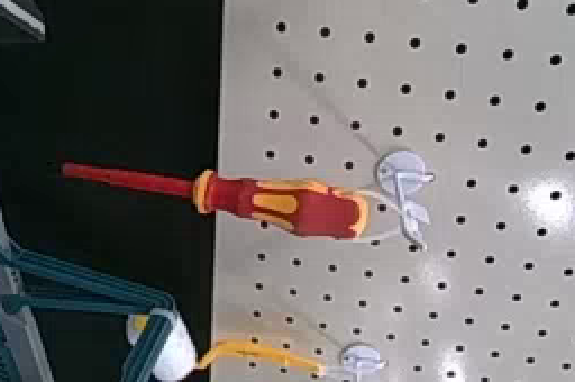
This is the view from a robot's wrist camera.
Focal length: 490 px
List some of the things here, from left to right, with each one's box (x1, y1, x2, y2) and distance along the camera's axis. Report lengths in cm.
1. red and yellow screwdriver: [63, 162, 368, 240], 27.8 cm
2. yellow handled tool: [195, 342, 326, 375], 41.8 cm
3. white pegboard hook: [375, 151, 436, 249], 34.4 cm

